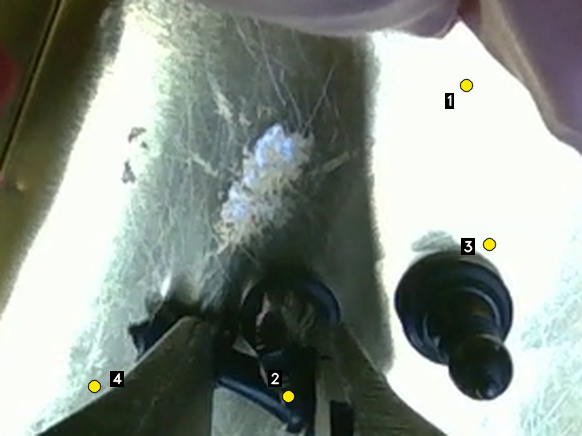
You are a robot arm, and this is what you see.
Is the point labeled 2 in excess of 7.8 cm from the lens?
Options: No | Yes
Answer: Yes
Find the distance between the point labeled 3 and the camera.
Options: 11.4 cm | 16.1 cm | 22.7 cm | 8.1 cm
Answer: 16.1 cm
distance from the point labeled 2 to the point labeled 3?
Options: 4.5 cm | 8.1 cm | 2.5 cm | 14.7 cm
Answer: 4.5 cm
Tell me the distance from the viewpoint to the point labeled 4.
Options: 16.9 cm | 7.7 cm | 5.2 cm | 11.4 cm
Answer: 16.9 cm
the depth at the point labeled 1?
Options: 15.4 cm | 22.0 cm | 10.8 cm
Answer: 15.4 cm
